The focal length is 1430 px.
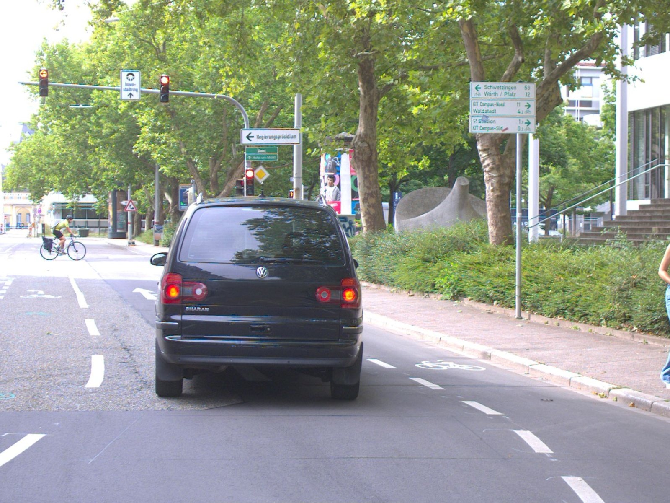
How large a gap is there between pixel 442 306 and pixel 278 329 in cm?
1324

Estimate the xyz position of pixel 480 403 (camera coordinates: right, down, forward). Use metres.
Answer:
(1.26, 1.31, 12.52)

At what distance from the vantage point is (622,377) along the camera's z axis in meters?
14.4

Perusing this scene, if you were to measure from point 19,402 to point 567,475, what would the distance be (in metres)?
4.87

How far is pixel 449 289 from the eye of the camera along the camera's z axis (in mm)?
26610

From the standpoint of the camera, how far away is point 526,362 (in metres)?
16.0

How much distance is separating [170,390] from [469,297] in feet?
45.7

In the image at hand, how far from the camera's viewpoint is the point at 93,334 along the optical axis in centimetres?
1874

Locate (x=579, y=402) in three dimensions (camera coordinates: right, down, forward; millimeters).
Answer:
(2219, 1357, 13079)

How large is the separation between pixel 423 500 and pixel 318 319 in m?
3.50

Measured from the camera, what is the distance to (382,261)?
31143 millimetres

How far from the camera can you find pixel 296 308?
37.2 feet

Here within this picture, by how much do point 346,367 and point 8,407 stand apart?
273 centimetres

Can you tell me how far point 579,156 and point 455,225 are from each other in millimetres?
42726

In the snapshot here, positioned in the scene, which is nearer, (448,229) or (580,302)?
(580,302)

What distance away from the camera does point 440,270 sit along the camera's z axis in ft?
88.4

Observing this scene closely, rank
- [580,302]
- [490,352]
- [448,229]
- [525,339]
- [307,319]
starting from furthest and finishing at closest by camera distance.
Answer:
1. [448,229]
2. [580,302]
3. [525,339]
4. [490,352]
5. [307,319]

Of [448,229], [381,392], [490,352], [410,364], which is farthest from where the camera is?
[448,229]

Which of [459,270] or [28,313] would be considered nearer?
[28,313]

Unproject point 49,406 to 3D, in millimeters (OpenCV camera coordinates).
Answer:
(-2312, 1247, 11568)

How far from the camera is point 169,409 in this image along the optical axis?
1154 cm

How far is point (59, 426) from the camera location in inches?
411

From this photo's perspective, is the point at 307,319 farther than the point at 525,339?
No
